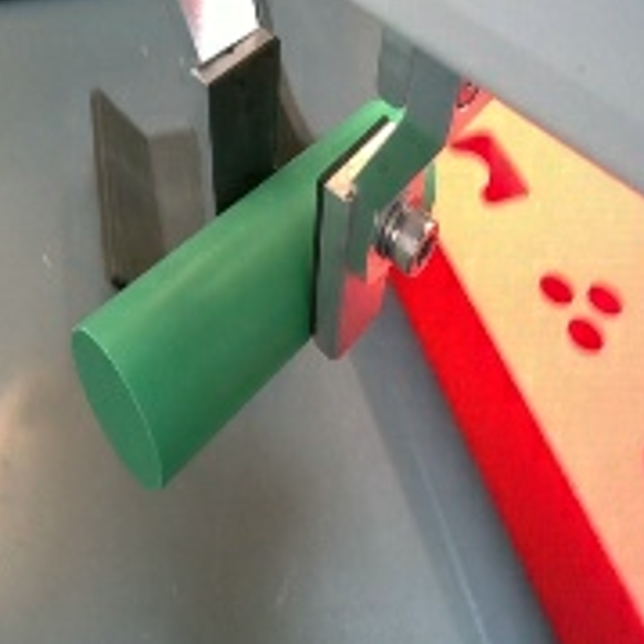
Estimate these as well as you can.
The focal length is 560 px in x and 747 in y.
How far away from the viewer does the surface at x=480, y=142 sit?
Around 0.311 m.
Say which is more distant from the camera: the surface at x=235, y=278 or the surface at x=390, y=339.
The surface at x=390, y=339.
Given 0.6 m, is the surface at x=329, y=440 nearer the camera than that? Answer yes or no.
Yes.
